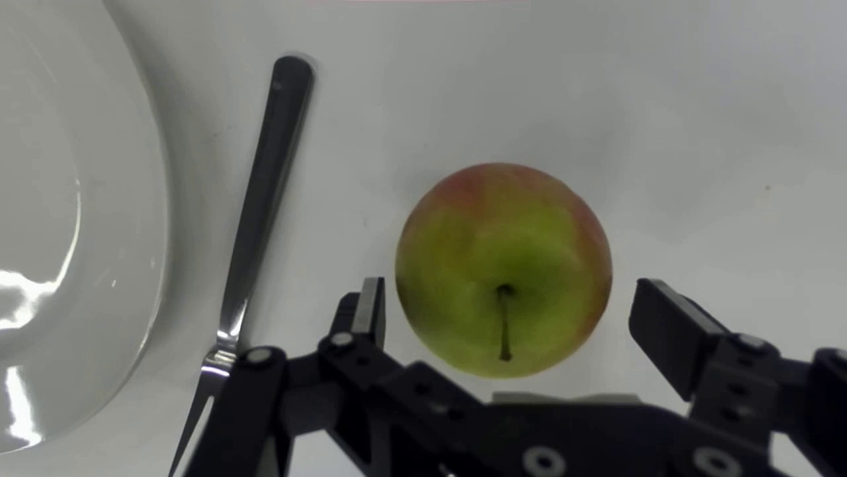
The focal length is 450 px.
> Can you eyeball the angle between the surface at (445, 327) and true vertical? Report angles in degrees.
65°
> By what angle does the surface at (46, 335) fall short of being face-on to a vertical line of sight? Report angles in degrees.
18°
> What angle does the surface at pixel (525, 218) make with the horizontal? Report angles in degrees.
39°
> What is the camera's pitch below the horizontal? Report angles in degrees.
74°
